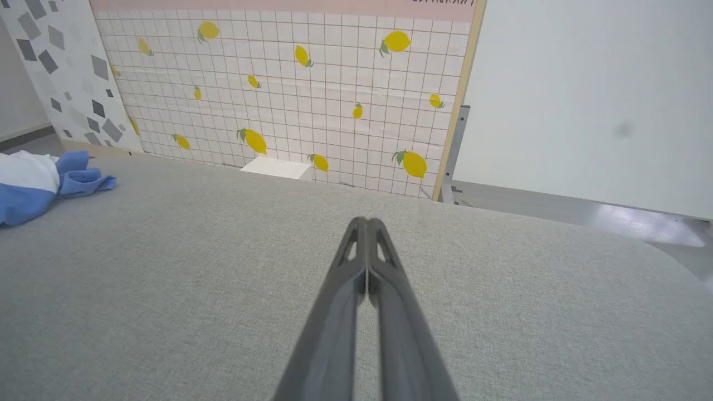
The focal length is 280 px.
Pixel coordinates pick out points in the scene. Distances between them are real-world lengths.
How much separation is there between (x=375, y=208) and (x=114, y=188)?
408 millimetres

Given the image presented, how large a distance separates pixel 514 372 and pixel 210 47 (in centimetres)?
110.0

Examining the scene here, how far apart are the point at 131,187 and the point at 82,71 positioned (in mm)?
1093

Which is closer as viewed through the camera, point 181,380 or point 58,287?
point 181,380

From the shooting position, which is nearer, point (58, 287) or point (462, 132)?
point (58, 287)

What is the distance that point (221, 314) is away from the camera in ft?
0.795

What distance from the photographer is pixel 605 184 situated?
38.78 inches

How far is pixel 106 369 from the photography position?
0.661ft

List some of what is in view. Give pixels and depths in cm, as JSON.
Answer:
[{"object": "grey table", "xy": [501, 311], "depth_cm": 26.1}]

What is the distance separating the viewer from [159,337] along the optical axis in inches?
8.77

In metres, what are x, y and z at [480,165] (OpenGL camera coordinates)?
(0.480, 0.132, -1.061)

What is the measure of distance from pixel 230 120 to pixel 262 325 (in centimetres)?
95.2

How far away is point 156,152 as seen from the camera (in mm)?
1189

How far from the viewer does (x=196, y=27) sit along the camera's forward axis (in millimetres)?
861

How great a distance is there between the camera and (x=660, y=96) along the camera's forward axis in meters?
0.808

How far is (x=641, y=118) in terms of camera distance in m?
0.852

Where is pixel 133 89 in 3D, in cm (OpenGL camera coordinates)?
(-86.2, 42.6, -104.0)

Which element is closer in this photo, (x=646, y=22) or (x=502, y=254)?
(x=502, y=254)
